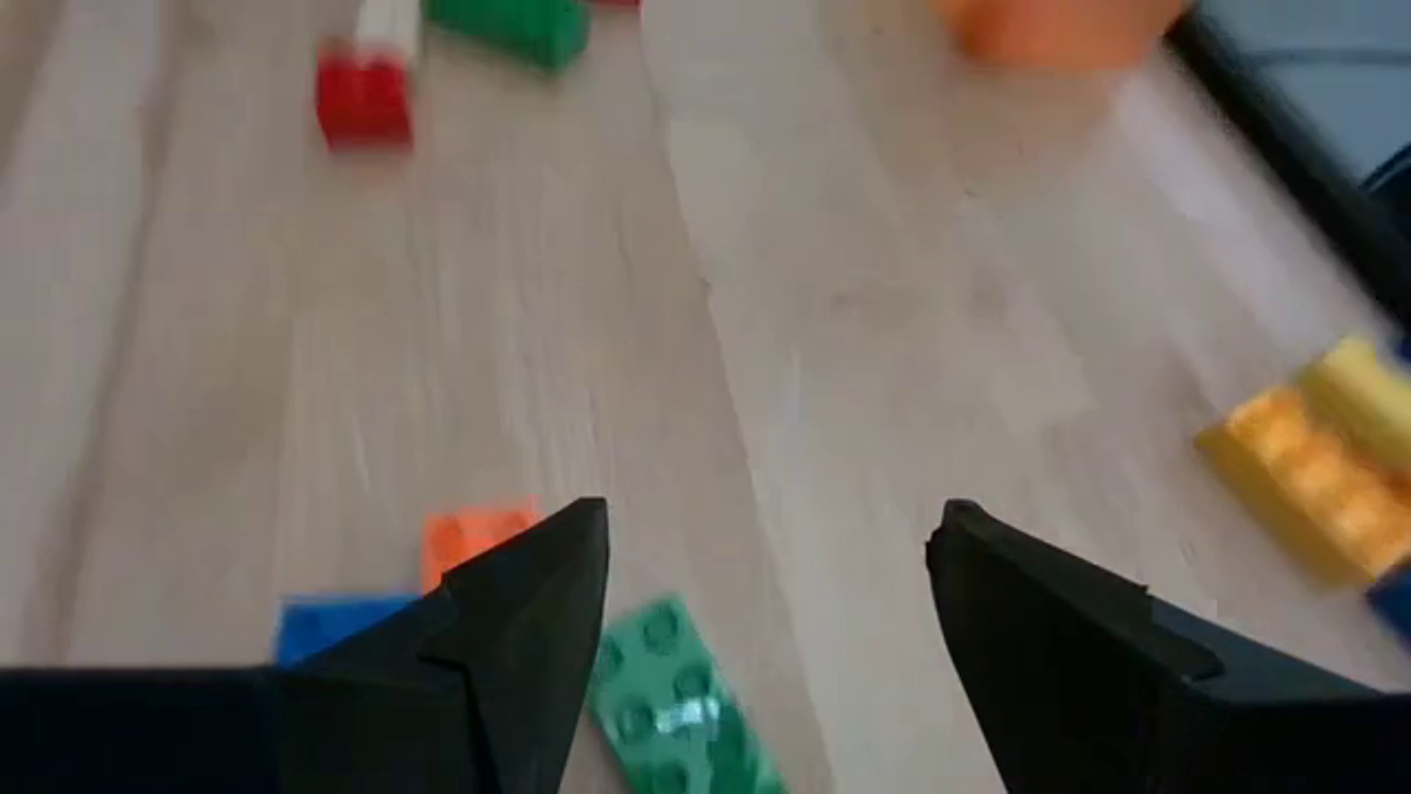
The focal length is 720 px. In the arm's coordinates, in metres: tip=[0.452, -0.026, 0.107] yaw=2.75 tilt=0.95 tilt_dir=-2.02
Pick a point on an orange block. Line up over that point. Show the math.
Orange block: at (468, 532)
Where the gripper would land: (716, 666)
Gap right in the image ≈ -0.066 m
Gap up in the image ≈ 0.032 m
Image right, in the arm's axes = (cos(yaw), sin(yaw)) = (cos(2.75), sin(2.75)) = (-0.924, 0.382)
Image up, in the arm's axes = (-sin(yaw), cos(yaw)) = (-0.382, -0.924)
Move = gap right × image right + gap up × image up = -0.066 × (-0.924, 0.382) + 0.032 × (-0.382, -0.924) = (0.049, -0.055) m
Goal = tip + move = (0.452, -0.026) + (0.049, -0.055) = (0.501, -0.081) m
Length of the move = √(0.049² + (-0.055)²) = 0.074 m
Lined up to begin with (within 0.02 m)? 0.074 ≥ 0.02, so no
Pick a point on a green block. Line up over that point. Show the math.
Green block: at (684, 739)
Where the gripper would land: (716, 666)
Gap right in the image ≈ -0.007 m
Gap up in the image ≈ -0.017 m
Image right, in the arm's axes = (cos(yaw), sin(yaw)) = (cos(2.75), sin(2.75)) = (-0.924, 0.382)
Image up, in the arm's axes = (-sin(yaw), cos(yaw)) = (-0.382, -0.924)
Move = gap right × image right + gap up × image up = -0.007 × (-0.924, 0.382) + (-0.017) × (-0.382, -0.924) = (0.013, 0.013) m
Goal = tip + move = (0.452, -0.026) + (0.013, 0.013) = (0.465, -0.013) m
Length of the move = √(0.013² + 0.013²) = 0.018 m
Lined up to begin with (within 0.02 m)? 0.018 < 0.02, so yes
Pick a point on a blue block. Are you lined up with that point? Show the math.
Blue block: at (320, 618)
Where the gripper would land: (716, 666)
Gap right in the image ≈ -0.097 m
Gap up in the image ≈ 0.007 m
Image right, in the arm's axes = (cos(yaw), sin(yaw)) = (cos(2.75), sin(2.75)) = (-0.924, 0.382)
Image up, in the arm's axes = (-sin(yaw), cos(yaw)) = (-0.382, -0.924)
Move = gap right × image right + gap up × image up = -0.097 × (-0.924, 0.382) + 0.007 × (-0.382, -0.924) = (0.087, -0.044) m
Goal = tip + move = (0.452, -0.026) + (0.087, -0.044) = (0.539, -0.070) m
Length of the move = √(0.087² + (-0.044)²) = 0.097 m
Lined up (within 0.02 m)? 0.097 ≥ 0.02, so no
